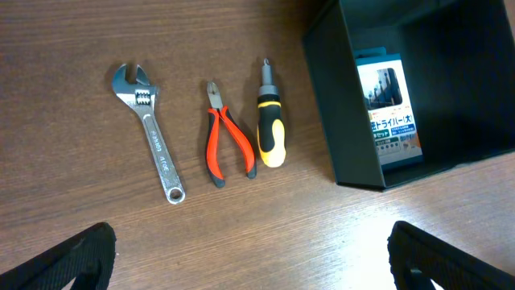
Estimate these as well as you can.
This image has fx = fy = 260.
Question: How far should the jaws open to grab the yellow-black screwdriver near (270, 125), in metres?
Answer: 0.022 metres

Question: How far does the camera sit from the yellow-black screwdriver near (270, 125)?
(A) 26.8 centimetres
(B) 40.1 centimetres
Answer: A

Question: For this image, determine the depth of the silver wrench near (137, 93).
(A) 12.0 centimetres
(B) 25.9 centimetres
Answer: B

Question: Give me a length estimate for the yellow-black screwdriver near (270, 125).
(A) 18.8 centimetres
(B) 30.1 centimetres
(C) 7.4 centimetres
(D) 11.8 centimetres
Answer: D

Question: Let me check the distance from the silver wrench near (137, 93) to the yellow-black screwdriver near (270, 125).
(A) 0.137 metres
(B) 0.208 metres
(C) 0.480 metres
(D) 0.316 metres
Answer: A

